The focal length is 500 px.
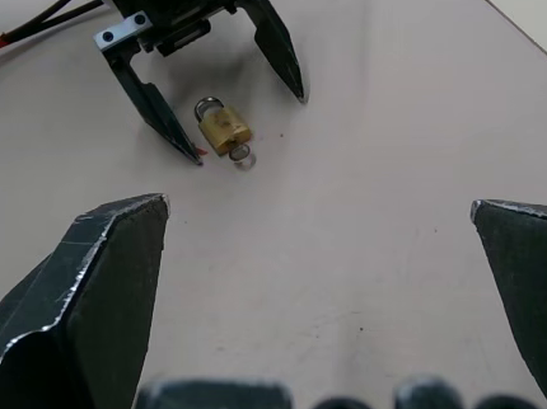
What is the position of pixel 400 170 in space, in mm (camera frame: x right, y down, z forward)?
(66, -18, 262)

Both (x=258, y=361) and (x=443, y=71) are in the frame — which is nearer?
(x=258, y=361)

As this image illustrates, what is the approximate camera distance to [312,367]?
218mm

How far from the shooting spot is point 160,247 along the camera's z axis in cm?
9.7

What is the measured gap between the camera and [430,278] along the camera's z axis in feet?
0.750

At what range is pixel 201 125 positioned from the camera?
280mm

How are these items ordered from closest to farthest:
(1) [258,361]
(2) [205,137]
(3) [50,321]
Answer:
(3) [50,321]
(1) [258,361]
(2) [205,137]

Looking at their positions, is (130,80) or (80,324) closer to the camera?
(80,324)

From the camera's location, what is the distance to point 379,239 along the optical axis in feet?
0.796

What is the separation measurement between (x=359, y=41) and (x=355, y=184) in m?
0.106

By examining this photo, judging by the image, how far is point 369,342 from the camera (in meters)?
0.219

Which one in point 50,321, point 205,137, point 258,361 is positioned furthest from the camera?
point 205,137

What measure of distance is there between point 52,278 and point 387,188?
0.211 metres

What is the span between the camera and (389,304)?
0.226 meters

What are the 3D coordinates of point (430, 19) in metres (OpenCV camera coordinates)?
(0.101, -0.119, 0.317)

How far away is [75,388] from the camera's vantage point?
2.45 inches

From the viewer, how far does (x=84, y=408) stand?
0.064 meters

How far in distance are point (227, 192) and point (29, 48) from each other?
0.194m

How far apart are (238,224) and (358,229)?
0.060 m

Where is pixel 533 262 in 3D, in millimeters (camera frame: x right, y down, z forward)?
(42, 9, 81)

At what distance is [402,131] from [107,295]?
232 mm

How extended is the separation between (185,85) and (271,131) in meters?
0.066

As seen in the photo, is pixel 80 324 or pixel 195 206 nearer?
pixel 80 324
